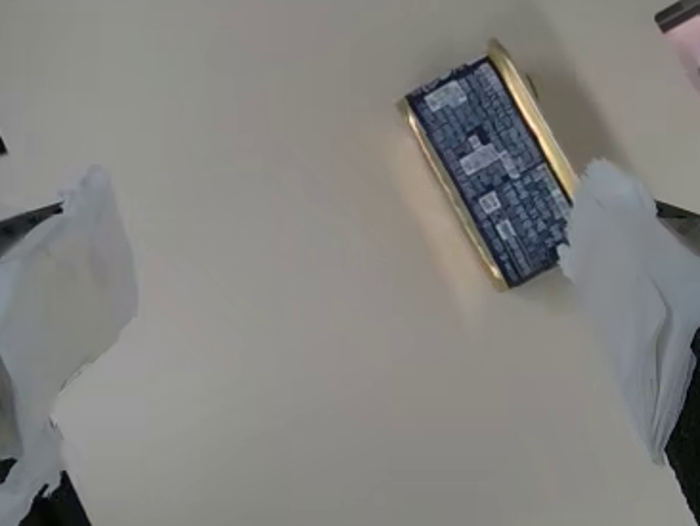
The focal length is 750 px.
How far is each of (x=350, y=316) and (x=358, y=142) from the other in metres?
0.084

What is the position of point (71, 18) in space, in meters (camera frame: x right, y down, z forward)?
(-0.139, -0.123, 0.377)

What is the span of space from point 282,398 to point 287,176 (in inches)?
4.16

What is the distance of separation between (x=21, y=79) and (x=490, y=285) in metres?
0.253

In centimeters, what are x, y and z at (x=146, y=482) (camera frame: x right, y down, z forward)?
(-9.6, 10.4, 36.5)

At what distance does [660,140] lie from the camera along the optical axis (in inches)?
13.77

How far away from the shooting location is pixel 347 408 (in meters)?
0.359

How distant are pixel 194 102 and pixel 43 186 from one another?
0.085 meters

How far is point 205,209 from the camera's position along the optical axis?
1.206 ft

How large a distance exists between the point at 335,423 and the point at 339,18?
0.196 m

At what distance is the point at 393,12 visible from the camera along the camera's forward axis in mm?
363

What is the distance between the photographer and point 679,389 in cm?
9.2

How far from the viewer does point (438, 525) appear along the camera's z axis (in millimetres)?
353

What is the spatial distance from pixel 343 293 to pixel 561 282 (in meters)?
0.104

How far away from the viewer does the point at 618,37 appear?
353 millimetres

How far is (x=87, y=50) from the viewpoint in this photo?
37.6cm

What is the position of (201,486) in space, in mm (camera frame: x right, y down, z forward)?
(-69, 105, 363)

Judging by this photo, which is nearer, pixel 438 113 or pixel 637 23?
pixel 438 113

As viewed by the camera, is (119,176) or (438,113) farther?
(119,176)

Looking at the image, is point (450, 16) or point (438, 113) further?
point (450, 16)

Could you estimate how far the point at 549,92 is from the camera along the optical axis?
0.355 metres
